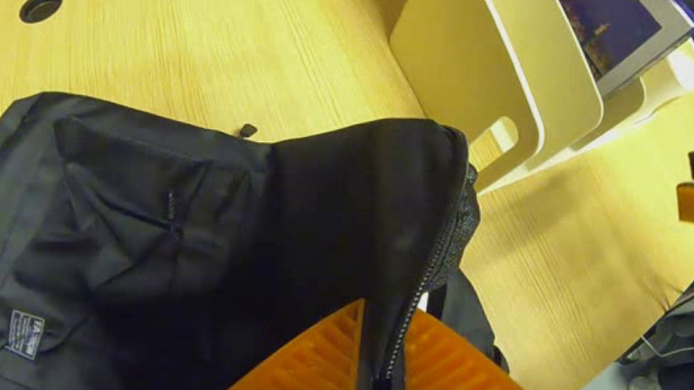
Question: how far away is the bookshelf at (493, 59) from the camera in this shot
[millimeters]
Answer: 291mm

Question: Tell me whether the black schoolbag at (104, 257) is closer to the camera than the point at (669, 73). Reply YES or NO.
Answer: YES

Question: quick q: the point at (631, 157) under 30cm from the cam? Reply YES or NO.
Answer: NO

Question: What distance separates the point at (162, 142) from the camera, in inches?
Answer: 11.4in

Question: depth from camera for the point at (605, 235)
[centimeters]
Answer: 42.9cm

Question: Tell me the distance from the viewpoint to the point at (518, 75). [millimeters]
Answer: 271mm

